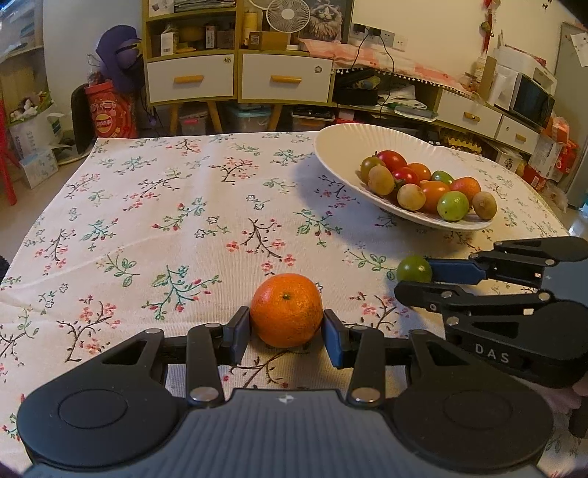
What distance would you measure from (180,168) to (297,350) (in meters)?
0.24

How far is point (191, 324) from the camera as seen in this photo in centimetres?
16.3

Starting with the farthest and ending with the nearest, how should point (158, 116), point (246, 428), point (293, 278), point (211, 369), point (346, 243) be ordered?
point (158, 116)
point (346, 243)
point (293, 278)
point (211, 369)
point (246, 428)

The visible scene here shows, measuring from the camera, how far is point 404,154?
1.050 feet

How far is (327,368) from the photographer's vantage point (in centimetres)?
15.1

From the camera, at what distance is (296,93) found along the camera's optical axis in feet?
3.27

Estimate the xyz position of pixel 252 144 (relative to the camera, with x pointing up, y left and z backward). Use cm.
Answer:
(14.3, 4.5, -34.4)

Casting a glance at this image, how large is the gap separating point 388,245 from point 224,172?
7.26 inches

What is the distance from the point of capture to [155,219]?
22.8 cm

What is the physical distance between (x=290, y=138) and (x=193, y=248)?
24.0 cm

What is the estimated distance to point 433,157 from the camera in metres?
0.31

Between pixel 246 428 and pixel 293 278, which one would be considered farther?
pixel 293 278

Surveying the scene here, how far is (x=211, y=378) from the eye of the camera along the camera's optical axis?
68 mm

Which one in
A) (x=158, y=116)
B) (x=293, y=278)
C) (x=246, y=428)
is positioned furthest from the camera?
(x=158, y=116)

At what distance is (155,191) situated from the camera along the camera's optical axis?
255 mm

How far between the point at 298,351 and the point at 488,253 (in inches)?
5.85

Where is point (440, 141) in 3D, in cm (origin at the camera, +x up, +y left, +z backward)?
(58.6, -82.2, -120.7)

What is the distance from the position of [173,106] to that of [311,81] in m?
0.60

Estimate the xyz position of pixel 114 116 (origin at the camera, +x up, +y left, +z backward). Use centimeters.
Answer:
(62.0, 78.5, -96.5)

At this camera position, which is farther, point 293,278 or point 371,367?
point 293,278

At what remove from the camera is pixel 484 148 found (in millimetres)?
1246

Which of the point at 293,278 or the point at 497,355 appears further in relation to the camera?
the point at 293,278

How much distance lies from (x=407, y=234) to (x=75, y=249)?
0.31 m
